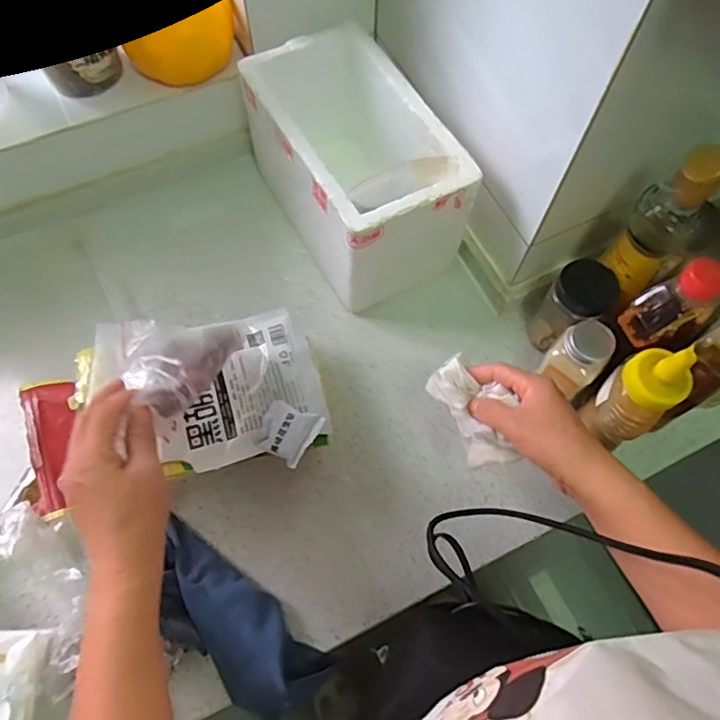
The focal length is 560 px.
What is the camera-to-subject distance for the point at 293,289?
26.48 inches

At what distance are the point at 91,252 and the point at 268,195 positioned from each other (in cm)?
22.4

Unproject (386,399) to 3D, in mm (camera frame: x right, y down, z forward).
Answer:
(30, 43, 620)

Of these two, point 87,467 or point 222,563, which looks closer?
point 87,467

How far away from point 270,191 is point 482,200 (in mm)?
270

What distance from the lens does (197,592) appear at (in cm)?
50.1

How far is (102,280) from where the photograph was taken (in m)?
0.655

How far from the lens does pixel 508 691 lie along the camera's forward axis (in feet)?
0.907

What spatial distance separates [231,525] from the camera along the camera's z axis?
56.0 centimetres

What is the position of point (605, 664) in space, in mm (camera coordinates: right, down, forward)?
(107, 132, 245)

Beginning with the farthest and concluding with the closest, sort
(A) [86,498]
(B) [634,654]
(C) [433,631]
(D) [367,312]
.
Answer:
(D) [367,312] → (C) [433,631] → (A) [86,498] → (B) [634,654]

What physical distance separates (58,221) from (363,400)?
1.377ft

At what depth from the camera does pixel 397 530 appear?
0.561m

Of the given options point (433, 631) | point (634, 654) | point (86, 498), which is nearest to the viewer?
point (634, 654)

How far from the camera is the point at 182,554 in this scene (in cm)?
52.1

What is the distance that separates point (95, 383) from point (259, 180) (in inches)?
13.34

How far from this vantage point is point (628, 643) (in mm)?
263

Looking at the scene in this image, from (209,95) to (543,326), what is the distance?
1.573 ft

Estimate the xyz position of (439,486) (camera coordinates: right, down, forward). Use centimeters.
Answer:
(8.2, 13.0, 58.1)

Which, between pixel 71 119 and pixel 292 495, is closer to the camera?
pixel 292 495

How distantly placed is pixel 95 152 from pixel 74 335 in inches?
8.61

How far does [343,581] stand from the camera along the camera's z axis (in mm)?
546

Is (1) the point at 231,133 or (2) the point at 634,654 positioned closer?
(2) the point at 634,654
